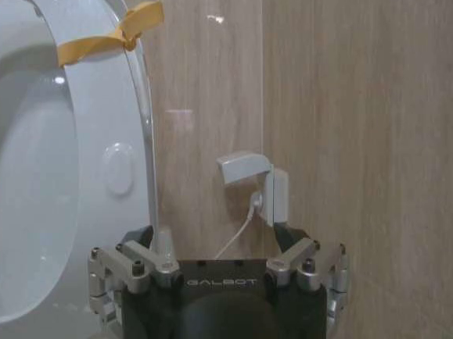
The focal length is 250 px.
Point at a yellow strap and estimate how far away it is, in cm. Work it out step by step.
Pixel: (142, 18)
Edge pixels: (60, 66), (163, 13)
Apparent size = √((163 - 60)² + (66 - 13)²) = 116 px
Real size ≈ 13.4 cm
Distance from the camera = focal length · real size / apparent size = 250 · 13.4 / 116 = 28.9 cm
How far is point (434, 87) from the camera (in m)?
0.297
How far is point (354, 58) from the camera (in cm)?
42.5
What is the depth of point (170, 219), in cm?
67.2
